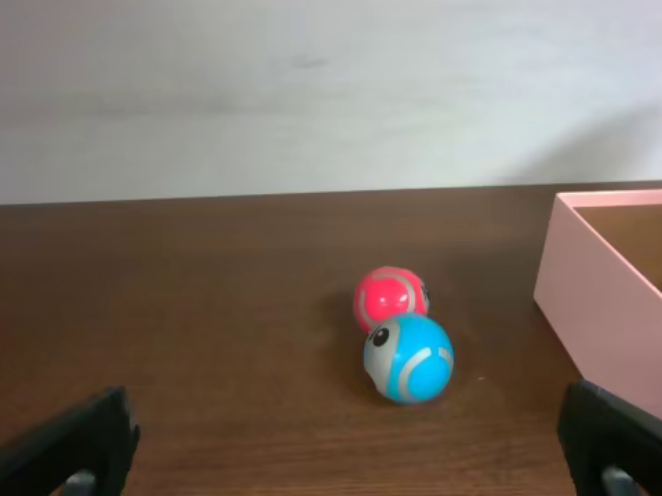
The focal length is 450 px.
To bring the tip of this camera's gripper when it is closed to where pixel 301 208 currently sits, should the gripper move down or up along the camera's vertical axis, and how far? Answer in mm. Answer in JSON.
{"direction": "up", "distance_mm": 85}

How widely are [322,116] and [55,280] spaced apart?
355 millimetres

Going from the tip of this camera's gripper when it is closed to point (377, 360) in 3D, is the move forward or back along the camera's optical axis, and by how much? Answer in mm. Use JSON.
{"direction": "forward", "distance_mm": 187}

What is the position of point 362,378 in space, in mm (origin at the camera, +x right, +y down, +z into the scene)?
(23, 95, 325)

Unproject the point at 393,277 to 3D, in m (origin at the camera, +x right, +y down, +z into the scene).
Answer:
(0.048, 0.022, 0.336)

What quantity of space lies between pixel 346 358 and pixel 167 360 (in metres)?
0.14

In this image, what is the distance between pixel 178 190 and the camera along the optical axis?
634 mm

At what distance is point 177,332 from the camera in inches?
15.07

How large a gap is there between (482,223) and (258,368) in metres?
0.32

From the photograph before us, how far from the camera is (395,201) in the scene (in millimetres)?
591

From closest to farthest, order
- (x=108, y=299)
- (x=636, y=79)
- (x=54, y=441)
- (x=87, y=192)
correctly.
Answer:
1. (x=54, y=441)
2. (x=108, y=299)
3. (x=636, y=79)
4. (x=87, y=192)

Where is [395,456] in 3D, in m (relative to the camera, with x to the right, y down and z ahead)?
(0.039, 0.126, 0.268)

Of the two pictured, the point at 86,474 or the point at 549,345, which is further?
the point at 549,345

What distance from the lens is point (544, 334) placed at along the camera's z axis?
13.94 inches

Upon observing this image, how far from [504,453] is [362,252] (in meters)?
0.26

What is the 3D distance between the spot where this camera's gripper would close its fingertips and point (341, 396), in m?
0.23

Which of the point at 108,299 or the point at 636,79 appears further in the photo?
the point at 636,79

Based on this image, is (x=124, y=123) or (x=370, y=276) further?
(x=124, y=123)

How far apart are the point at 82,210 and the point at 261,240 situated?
0.28m

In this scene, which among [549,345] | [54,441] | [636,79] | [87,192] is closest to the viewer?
[54,441]

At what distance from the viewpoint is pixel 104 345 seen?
1.228 feet

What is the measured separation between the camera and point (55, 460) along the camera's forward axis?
7.2 cm

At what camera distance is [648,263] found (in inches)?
14.50

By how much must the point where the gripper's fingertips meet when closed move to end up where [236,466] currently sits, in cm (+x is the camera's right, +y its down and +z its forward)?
(-6.0, 9.7, 17.4)

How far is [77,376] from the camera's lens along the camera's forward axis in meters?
0.34

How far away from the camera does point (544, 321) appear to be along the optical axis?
0.37 meters

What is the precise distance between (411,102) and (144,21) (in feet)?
1.09
